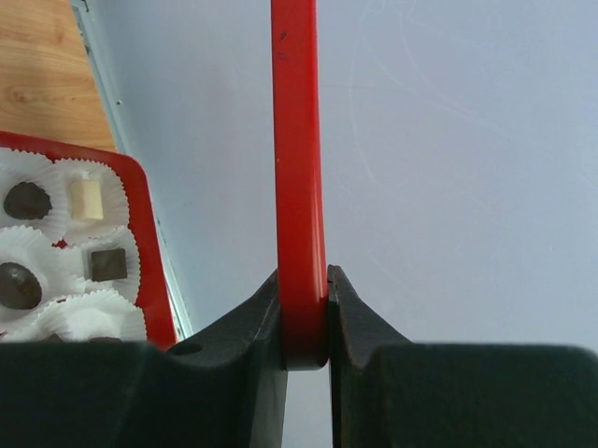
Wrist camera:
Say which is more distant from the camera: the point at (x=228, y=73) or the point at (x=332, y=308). the point at (x=228, y=73)
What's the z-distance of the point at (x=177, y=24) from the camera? ~453 millimeters
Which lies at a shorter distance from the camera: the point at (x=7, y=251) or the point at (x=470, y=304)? the point at (x=7, y=251)
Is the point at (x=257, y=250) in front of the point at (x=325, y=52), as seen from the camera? no
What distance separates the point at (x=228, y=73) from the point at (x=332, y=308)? ~399 millimeters
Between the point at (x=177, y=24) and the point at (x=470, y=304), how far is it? ~438 millimeters
